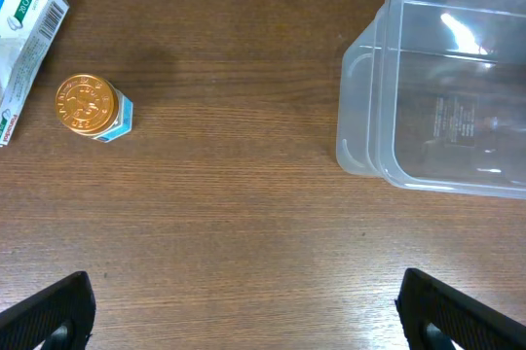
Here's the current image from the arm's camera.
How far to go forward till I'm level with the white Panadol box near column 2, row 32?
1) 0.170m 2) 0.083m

1) 0.170m

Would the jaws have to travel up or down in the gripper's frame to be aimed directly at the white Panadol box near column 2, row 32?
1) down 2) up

2) up

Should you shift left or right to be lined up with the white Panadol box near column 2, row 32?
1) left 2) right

1) left

